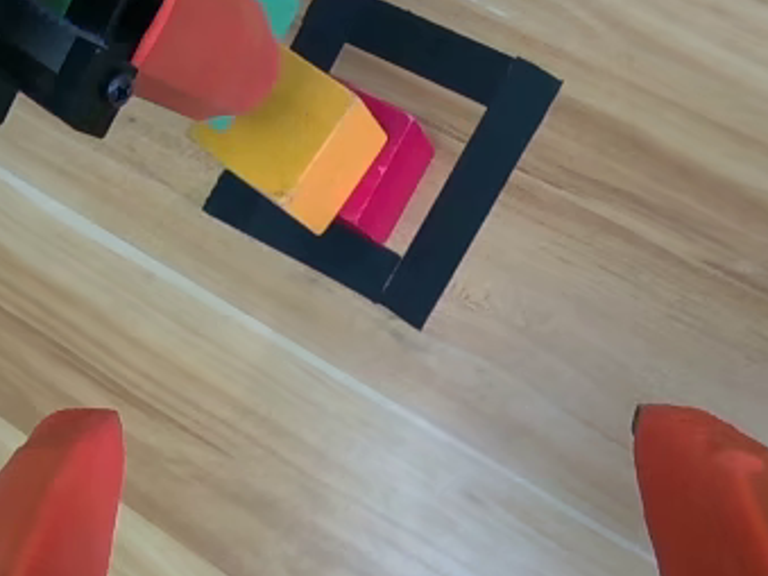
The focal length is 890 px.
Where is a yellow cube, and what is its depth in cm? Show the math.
Location: (306, 148)
Endpoints: (253, 187), (332, 80)
Span in the image = √((332 − 253)² + (187 − 80)²) = 133 px
Physical span ≈ 3.8 cm
Distance = focal length × physical span ÷ span in the image = 890 × 3.8 ÷ 133 = 25.4 cm
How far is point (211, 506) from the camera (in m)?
0.35
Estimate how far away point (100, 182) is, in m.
0.37
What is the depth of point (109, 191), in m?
0.37
